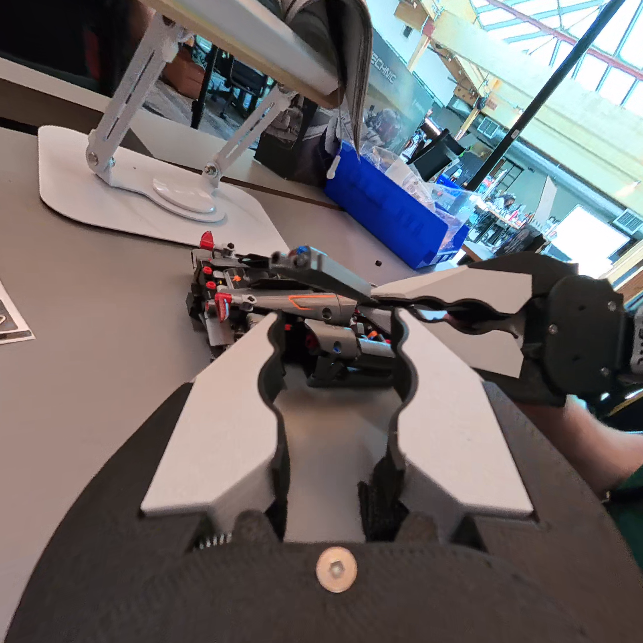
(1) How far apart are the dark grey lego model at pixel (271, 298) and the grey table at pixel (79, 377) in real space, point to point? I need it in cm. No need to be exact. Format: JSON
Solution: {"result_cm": 11}
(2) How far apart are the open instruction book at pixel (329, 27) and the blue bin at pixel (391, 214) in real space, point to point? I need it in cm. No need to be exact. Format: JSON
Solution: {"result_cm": 36}
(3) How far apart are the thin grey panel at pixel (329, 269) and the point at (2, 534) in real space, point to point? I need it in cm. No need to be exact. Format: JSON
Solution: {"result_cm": 16}
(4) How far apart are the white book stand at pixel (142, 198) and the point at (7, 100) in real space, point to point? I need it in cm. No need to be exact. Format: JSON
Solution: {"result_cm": 16}
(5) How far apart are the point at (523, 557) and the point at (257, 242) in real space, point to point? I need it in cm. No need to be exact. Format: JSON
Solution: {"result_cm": 37}
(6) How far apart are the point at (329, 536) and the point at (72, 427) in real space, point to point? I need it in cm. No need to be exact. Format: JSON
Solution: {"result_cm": 14}
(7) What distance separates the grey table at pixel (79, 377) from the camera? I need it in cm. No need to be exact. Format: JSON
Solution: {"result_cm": 17}
